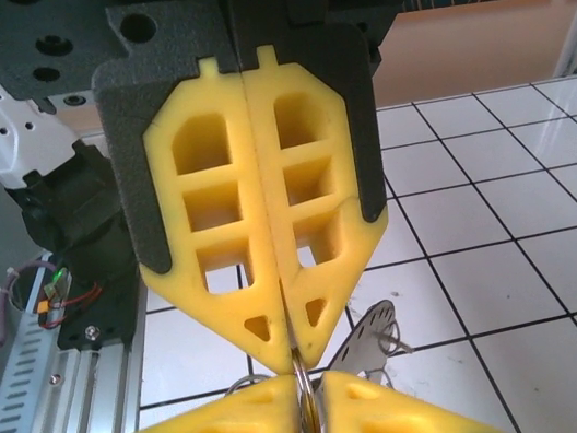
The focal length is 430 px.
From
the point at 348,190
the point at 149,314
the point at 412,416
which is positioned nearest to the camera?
the point at 412,416

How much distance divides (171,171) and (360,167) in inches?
1.47

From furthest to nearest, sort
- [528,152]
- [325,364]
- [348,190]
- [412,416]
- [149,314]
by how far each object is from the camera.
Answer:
[528,152], [149,314], [325,364], [348,190], [412,416]

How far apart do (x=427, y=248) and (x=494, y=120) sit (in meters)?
0.285

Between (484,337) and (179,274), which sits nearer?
(179,274)

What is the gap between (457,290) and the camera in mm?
422

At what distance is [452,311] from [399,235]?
0.109 metres

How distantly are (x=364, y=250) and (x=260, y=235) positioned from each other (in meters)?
0.022

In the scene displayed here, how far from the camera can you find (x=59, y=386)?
0.386 metres

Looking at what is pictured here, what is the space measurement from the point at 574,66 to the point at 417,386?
0.696 metres

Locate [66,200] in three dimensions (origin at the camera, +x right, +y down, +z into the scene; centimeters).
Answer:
(-19.0, -1.3, 37.3)

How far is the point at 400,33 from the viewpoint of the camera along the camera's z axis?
2.234 ft

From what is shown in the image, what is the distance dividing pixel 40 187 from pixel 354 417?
36.5cm

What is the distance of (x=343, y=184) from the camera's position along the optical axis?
88 mm

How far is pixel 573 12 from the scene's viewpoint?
0.708m

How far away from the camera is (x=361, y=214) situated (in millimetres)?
90

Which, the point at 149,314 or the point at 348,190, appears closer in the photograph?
the point at 348,190

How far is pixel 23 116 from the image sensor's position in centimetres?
35.1

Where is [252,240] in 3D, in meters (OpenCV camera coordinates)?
(-0.007, 0.005, 0.084)

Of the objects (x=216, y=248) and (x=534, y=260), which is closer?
(x=216, y=248)

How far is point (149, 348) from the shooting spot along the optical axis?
0.407 metres

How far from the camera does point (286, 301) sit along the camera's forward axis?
8.7 cm

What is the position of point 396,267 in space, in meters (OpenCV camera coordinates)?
(0.114, 0.054, 0.450)
